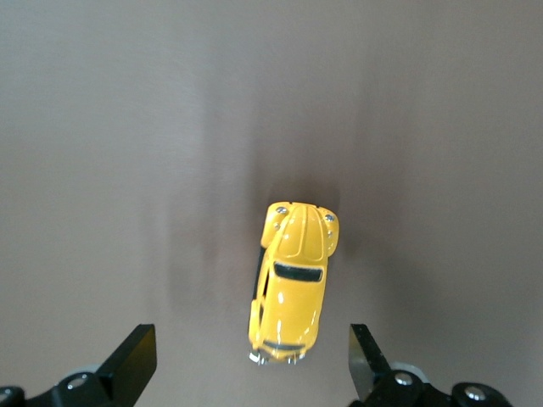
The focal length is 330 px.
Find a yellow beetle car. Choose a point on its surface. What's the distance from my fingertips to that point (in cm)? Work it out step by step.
Where the fingertips would meet: at (253, 331), depth ~ 16.4 cm
Yellow beetle car: at (300, 233), depth ~ 19.5 cm
Forward = object depth - fingertip depth = 19.5 - 16.4 = 3.1 cm
Right of the fingertips ~ 2.6 cm
Down from the fingertips ~ -4.7 cm
Straight-line distance = sqrt(forward**2 + right**2 + down**2) = sqrt(3.1**2 + 2.6**2 + (-4.7)**2) = 6.2 cm
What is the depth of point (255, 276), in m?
0.228
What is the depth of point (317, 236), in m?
0.197
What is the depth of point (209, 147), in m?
0.213
